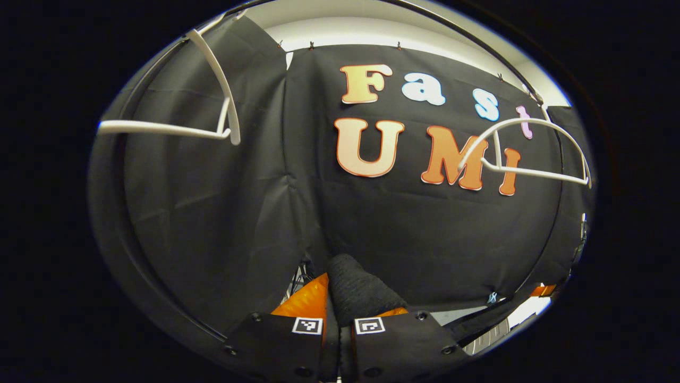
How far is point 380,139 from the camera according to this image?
74.8cm

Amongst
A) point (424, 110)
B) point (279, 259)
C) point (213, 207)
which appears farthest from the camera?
point (279, 259)

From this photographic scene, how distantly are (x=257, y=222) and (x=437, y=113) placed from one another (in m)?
1.026

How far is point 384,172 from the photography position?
0.769 meters

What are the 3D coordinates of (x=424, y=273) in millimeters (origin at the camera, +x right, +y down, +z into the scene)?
(521, 553, 836)

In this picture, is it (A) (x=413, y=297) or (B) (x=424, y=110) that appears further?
(A) (x=413, y=297)

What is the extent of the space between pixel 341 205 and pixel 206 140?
699mm

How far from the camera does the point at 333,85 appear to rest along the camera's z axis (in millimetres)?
741

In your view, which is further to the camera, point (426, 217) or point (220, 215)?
point (426, 217)

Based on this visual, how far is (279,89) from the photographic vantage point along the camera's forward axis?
2.263 ft

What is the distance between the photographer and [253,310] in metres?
0.607

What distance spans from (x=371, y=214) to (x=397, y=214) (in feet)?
0.428

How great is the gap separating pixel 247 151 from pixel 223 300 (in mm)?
754

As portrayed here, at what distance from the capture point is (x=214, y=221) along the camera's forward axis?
49.0cm

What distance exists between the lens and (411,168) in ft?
2.405

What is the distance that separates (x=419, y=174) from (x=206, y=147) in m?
0.885

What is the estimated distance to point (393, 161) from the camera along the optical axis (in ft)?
2.453

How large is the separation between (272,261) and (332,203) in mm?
469

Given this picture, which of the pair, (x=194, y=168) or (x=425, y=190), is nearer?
(x=194, y=168)

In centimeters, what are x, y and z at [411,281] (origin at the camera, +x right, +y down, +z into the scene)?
(45.2, 62.1, 86.6)

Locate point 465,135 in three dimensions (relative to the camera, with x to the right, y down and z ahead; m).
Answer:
(0.626, -0.329, 0.627)

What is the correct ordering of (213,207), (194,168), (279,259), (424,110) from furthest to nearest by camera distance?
(279,259), (424,110), (213,207), (194,168)

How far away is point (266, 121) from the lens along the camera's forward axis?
66.2 centimetres
